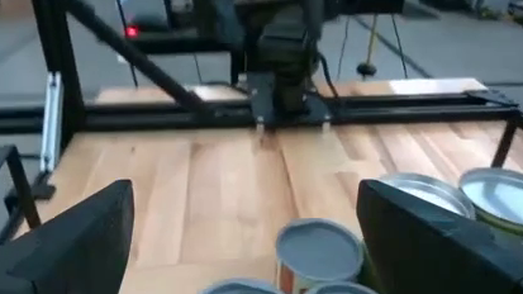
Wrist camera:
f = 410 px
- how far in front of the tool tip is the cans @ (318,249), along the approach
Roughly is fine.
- Around 16 cm.
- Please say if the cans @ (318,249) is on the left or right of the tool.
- Right.
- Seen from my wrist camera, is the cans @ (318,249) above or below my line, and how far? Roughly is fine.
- Down by 14 cm.
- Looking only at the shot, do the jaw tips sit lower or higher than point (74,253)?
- Higher.
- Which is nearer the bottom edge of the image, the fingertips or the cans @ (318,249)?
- The cans @ (318,249).
